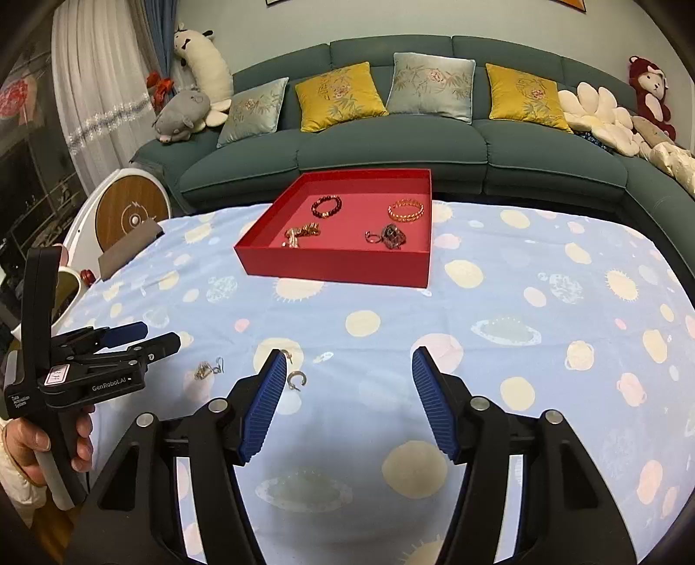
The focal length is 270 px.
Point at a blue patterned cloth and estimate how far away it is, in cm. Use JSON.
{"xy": [565, 312], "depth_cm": 21.9}
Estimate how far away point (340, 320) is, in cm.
27.3
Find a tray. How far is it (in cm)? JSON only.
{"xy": [339, 256], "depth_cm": 28.4}
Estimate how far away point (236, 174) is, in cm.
101.8
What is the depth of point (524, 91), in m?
0.801
